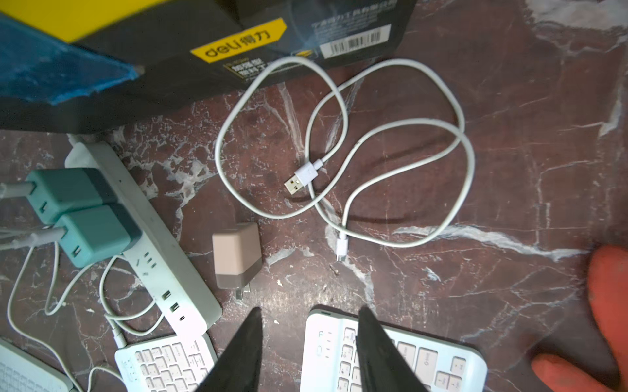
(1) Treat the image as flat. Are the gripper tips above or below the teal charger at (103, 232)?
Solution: Below.
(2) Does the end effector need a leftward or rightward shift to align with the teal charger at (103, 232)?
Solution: Left.
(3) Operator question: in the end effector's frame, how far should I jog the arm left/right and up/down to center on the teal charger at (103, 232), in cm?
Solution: Left by 18.0 cm, down by 2.7 cm.
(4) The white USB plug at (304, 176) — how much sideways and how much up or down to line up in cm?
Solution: Left by 0.5 cm, up by 1.7 cm.
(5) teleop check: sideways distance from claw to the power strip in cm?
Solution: Left by 13.6 cm.
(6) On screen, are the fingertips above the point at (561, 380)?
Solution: Yes.
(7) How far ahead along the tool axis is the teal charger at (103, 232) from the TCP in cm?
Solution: 9.4 cm.
